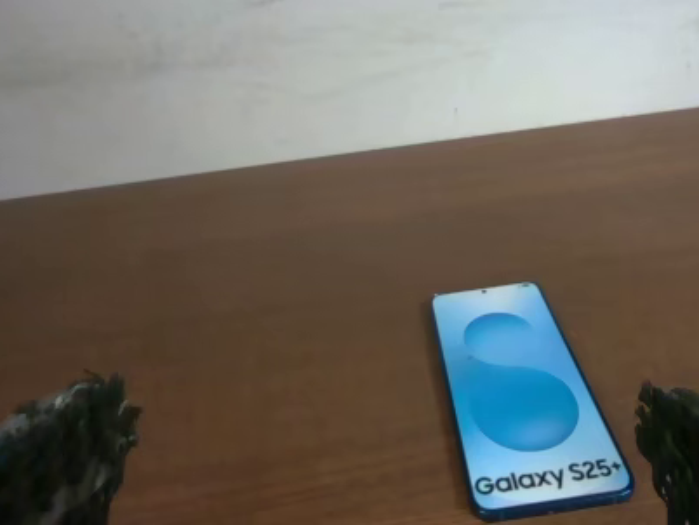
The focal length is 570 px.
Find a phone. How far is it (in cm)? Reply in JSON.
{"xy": [541, 452], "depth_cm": 27.4}
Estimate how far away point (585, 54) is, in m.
0.611
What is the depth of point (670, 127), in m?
0.613
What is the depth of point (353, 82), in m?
0.597
